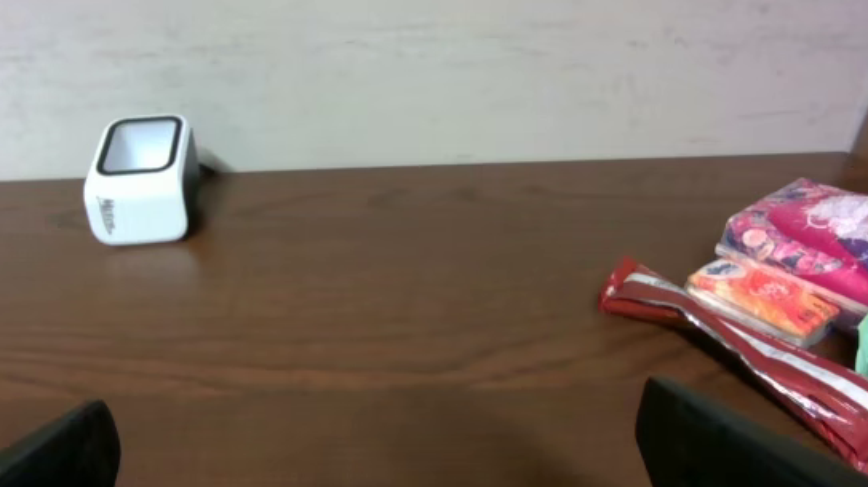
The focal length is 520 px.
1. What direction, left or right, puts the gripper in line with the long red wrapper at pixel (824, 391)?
right
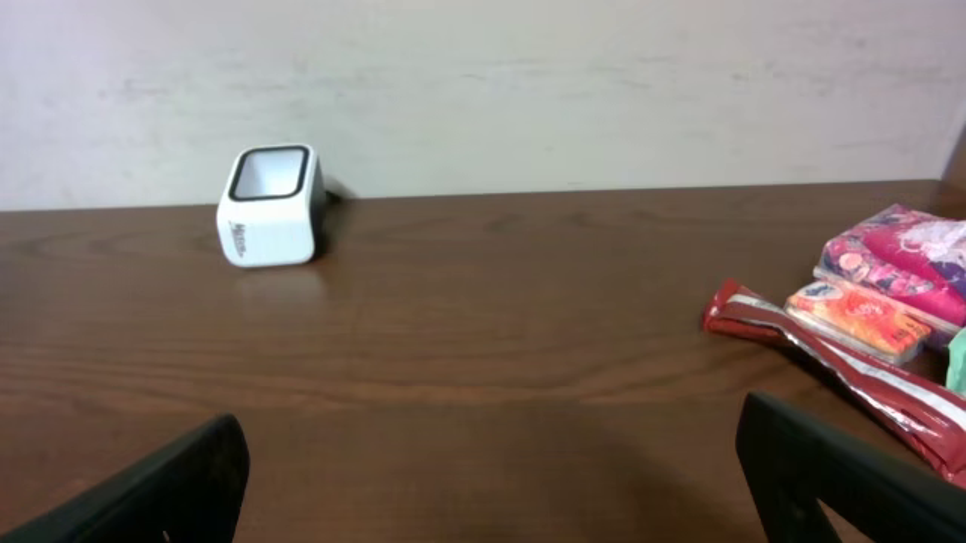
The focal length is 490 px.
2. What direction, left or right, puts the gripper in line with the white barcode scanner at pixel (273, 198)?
left
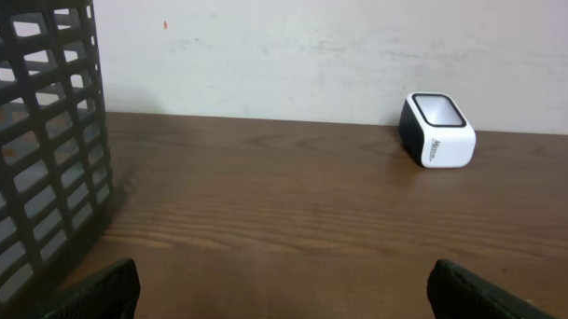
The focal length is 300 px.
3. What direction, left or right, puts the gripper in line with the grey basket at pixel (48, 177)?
left
